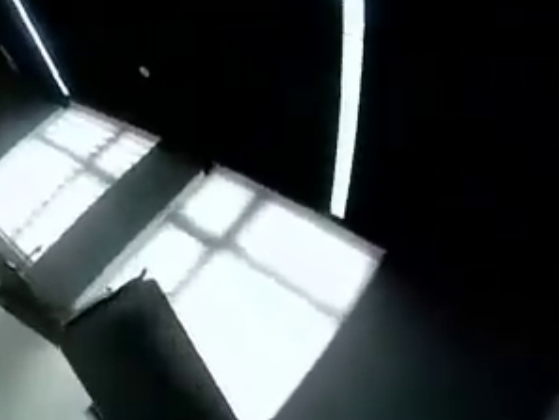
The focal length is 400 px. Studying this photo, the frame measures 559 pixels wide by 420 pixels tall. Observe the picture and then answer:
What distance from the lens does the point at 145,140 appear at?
3941 mm

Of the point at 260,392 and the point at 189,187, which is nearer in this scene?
the point at 260,392

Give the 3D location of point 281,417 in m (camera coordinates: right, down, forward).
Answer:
(0.056, 1.217, 2.153)

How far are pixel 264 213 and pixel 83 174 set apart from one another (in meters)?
1.928

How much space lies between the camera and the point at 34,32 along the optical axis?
3399 millimetres

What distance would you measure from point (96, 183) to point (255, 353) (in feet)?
7.506

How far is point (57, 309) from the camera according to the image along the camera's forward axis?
2.658m

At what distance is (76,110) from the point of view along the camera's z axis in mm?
4425

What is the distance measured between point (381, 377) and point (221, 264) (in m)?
1.410

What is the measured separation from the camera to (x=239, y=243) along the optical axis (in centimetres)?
302.6

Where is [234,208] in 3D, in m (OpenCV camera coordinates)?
(-0.369, -0.015, 3.259)

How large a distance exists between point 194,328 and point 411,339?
147.6 cm

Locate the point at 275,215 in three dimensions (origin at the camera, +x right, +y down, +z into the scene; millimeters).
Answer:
(-30, 45, 3177)

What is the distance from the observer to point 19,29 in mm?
3861

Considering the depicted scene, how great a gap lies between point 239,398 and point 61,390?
1.606 m

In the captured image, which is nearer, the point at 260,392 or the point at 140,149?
the point at 260,392

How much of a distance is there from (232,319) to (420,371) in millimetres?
1320

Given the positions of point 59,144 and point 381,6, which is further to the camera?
point 59,144

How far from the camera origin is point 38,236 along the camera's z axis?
126.25 inches

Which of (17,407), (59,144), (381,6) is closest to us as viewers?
(17,407)

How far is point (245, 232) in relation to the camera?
10.141ft

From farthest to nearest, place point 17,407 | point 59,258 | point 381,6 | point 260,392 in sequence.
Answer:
point 59,258 → point 260,392 → point 381,6 → point 17,407

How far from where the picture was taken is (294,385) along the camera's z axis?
2.300 metres
